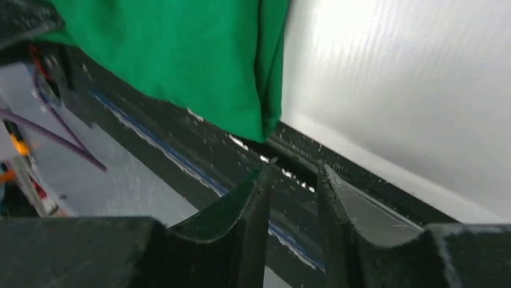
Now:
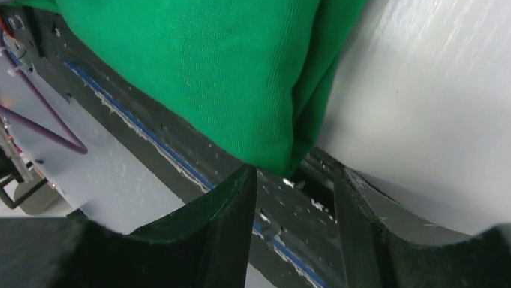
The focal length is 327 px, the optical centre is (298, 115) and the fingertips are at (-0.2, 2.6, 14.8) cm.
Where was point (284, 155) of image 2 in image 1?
[254, 121]
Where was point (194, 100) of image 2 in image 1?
[189, 83]
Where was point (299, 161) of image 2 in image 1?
[269, 132]
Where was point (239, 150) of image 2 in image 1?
[220, 116]
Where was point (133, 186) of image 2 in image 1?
[145, 198]
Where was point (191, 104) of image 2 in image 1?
[186, 87]
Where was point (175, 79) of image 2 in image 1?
[174, 69]
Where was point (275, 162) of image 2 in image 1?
[247, 128]
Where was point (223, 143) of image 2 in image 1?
[210, 114]
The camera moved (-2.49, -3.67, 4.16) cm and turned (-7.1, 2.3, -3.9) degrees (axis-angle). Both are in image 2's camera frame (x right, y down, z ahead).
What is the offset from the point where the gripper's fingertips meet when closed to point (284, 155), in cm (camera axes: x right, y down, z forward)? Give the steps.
Match in image 1: (254, 121)
Lens distortion: small
Without the rotation = (254, 121) rotated by (7.1, -2.3, 3.9) degrees = (241, 77)
Parallax in y = 77 - 155 = -78 px
Pixels from centre = 77 - 115 = -38 px
Depth = (focal length * move down - pixels from centre * move ahead) / parallax = (327 * (-3.67) - (-38) * 4.16) / (-78) = (-1200.09 - (-158.08)) / (-78) = -1042.01 / (-78) = 13.4 cm
Right of the camera = (x - centre x) * depth / focal length = (284 - 298) * 13.4 / 327 = -0.6 cm
Down from the camera = (y - centre y) * depth / focal length = (155 - 115) * 13.4 / 327 = 1.6 cm
Offset = (right, down, depth) - fingertips = (-0.6, 1.6, 13.4) - (-0.2, 2.6, 14.8) = (-0.4, -1.0, -1.4) cm
Would closing now pinch that exact spot? no
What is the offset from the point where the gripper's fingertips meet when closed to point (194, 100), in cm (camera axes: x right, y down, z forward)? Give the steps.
Match in image 1: (189, 83)
Lens distortion: small
Without the rotation = (189, 83) rotated by (7.1, -2.3, 3.9) degrees = (176, 32)
Parallax in y = 32 - 100 = -68 px
Pixels from centre = 32 - 115 = -83 px
Depth = (focal length * move down - pixels from centre * move ahead) / parallax = (327 * (-3.67) - (-83) * 4.16) / (-68) = (-1200.09 - (-345.28)) / (-68) = -854.81 / (-68) = 12.6 cm
Right of the camera = (x - centre x) * depth / focal length = (194 - 298) * 12.6 / 327 = -4.0 cm
Down from the camera = (y - centre y) * depth / focal length = (100 - 115) * 12.6 / 327 = -0.6 cm
Offset = (right, down, depth) - fingertips = (-4.0, -0.6, 12.6) - (-0.2, 2.6, 14.8) = (-3.8, -3.2, -2.2) cm
Would closing now pinch that exact spot? no
